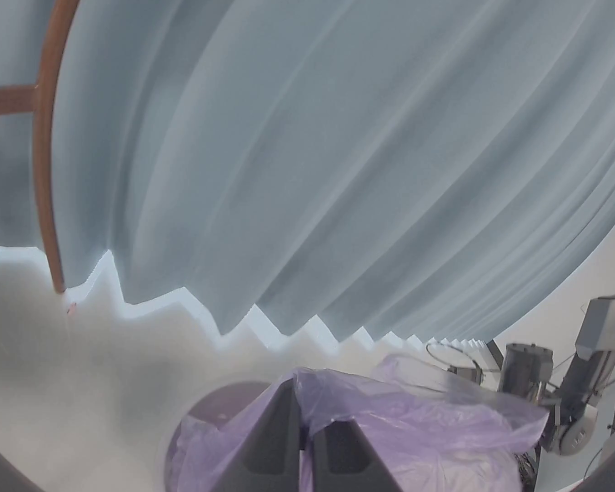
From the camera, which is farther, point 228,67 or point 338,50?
point 338,50

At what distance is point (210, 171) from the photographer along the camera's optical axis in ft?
1.078

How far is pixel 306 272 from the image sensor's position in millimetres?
524

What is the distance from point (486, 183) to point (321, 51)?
0.441 meters

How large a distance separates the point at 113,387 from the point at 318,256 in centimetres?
47.7

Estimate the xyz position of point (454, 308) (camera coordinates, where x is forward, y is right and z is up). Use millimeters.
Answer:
(919, 648, -266)

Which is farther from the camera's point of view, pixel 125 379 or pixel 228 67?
pixel 125 379

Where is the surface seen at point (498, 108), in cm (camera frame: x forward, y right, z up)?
(29.7, 31.8, 23.2)

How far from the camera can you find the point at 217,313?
492mm

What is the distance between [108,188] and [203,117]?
10.42 inches

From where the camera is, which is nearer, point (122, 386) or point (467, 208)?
point (122, 386)

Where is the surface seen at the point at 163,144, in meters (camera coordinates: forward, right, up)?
(0.247, -0.174, 0.126)

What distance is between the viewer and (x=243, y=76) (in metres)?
0.241

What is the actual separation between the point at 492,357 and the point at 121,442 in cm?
262.2

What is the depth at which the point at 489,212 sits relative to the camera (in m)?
0.463

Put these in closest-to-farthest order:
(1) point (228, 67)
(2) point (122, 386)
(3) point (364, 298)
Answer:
(1) point (228, 67) → (2) point (122, 386) → (3) point (364, 298)

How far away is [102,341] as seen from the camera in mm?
339

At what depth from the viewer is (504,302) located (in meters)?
1.069

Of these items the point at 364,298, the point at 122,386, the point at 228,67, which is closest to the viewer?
the point at 228,67

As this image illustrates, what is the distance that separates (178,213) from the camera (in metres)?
0.341

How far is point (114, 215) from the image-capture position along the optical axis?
393 mm

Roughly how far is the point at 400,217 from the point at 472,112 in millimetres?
225

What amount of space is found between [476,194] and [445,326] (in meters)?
0.775
